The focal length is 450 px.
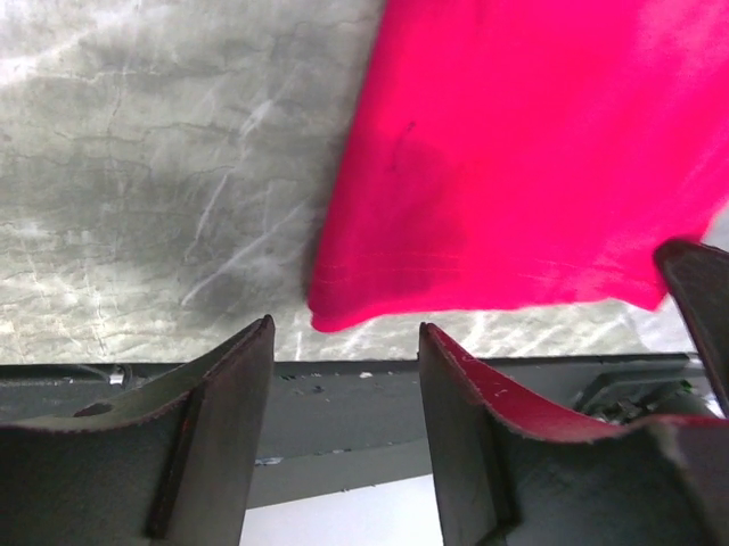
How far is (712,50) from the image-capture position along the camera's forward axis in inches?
5.60

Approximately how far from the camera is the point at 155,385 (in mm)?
89

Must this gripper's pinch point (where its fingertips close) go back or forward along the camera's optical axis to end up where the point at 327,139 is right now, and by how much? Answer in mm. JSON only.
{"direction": "back", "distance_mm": 25}

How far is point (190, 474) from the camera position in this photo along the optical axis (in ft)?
0.254

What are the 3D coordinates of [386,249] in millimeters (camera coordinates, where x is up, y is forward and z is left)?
(9, 156, -8)

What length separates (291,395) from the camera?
19.9 cm

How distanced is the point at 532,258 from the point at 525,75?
0.081 meters

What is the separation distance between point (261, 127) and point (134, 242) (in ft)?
0.161

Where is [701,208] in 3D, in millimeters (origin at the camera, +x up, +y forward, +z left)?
(30, 193, -148)

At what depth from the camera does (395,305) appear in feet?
0.572

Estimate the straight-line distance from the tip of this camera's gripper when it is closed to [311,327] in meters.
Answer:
0.030

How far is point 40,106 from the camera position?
9.6 centimetres

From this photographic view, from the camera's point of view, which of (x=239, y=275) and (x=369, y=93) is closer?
(x=369, y=93)

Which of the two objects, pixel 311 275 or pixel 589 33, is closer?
pixel 589 33

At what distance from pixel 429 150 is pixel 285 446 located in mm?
164

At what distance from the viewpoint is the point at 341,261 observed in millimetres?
151

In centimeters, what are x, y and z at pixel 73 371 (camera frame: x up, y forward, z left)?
(-3.3, 15.0, 9.8)

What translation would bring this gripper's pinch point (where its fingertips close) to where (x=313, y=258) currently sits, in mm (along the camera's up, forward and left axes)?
(24, 3, 11)

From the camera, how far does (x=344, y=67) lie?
4.44 inches

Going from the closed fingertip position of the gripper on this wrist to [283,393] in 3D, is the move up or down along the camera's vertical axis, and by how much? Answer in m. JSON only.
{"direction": "down", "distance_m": 0.034}

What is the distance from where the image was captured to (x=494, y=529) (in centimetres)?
6.7

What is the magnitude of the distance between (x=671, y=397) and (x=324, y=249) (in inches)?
13.47

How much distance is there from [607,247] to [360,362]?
122mm

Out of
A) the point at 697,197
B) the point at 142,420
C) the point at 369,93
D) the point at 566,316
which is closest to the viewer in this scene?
the point at 142,420

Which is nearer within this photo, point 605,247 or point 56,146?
point 56,146

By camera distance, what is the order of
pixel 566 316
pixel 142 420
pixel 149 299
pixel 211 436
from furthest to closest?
pixel 566 316
pixel 149 299
pixel 211 436
pixel 142 420

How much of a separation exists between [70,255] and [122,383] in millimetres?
58
